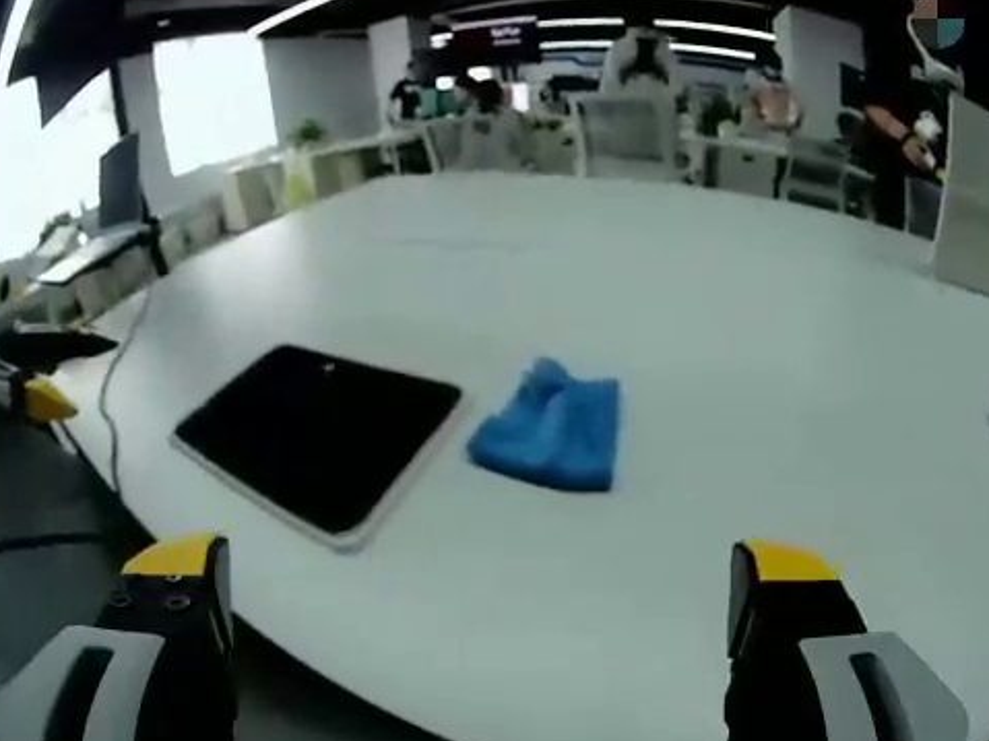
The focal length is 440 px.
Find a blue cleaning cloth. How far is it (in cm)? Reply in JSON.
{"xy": [554, 434], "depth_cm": 27.9}
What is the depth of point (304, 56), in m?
4.545
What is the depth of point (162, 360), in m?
0.459
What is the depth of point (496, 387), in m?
0.354
